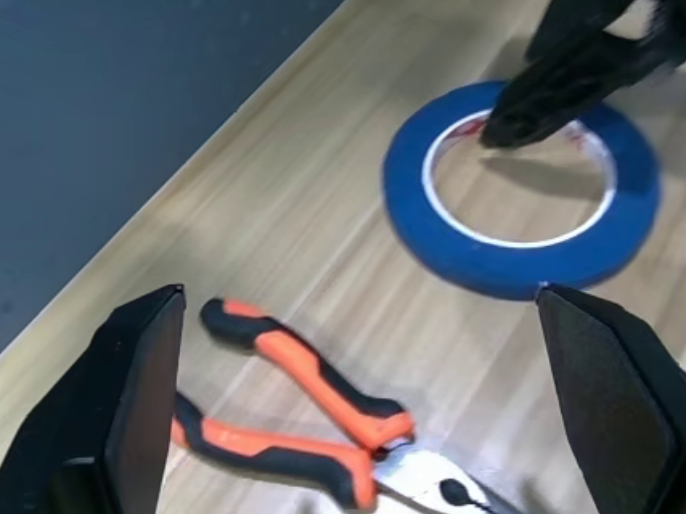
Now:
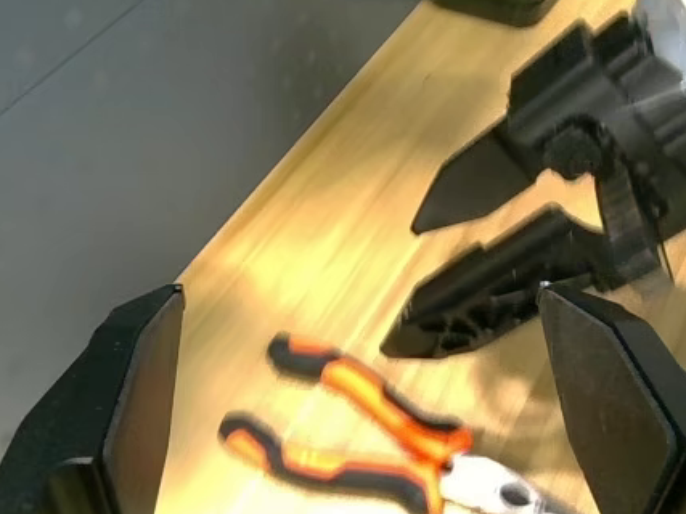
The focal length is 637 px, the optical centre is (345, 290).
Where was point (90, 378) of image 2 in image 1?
on the gripper
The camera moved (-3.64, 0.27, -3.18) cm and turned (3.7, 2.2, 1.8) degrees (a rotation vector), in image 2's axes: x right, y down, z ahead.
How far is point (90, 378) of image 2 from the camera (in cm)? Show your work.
In image 1: it moves with the camera, so can't triangulate
Depth ≈ 9.1 cm
